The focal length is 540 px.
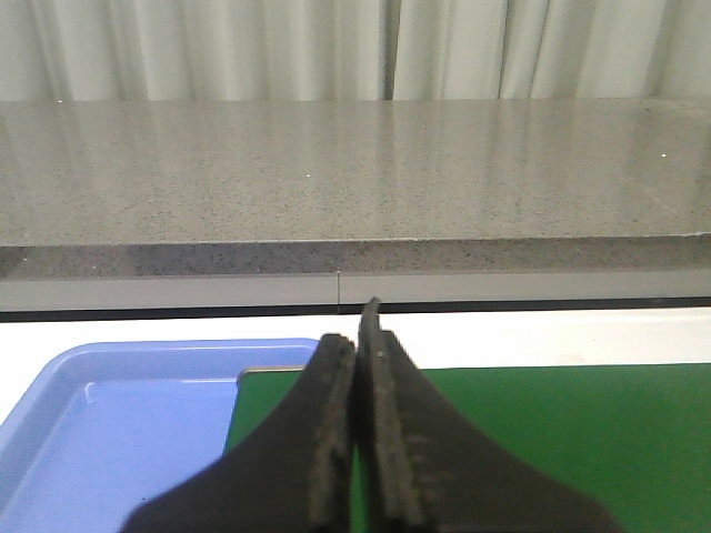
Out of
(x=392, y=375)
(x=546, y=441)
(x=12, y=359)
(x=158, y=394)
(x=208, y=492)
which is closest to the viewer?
(x=208, y=492)

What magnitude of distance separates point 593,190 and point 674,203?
8.7cm

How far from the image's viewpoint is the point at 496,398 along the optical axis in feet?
1.31

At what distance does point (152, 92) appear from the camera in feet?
3.64

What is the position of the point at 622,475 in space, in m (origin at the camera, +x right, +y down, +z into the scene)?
(0.164, 0.144, 0.339)

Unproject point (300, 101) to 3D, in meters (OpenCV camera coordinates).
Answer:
(-0.114, -0.286, 1.111)

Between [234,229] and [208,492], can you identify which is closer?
[208,492]

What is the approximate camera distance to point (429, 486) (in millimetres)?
61

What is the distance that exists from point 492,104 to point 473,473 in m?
1.09

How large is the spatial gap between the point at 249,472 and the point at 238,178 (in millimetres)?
690

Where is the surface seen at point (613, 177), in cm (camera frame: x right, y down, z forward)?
(33.3, -8.4, 71.1)

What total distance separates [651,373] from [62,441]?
470 mm

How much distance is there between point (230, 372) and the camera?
51.3 cm

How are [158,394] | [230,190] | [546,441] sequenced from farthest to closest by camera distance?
[230,190] > [158,394] > [546,441]

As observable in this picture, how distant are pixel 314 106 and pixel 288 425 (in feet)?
3.46

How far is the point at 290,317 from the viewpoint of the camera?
0.61 metres

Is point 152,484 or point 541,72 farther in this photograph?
point 541,72

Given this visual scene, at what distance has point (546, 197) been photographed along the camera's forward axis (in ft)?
2.15

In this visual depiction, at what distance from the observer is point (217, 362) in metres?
0.51

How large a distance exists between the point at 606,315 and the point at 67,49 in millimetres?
1043

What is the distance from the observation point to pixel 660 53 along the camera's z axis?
1118mm

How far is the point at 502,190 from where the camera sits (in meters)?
0.68

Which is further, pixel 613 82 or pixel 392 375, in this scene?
pixel 613 82
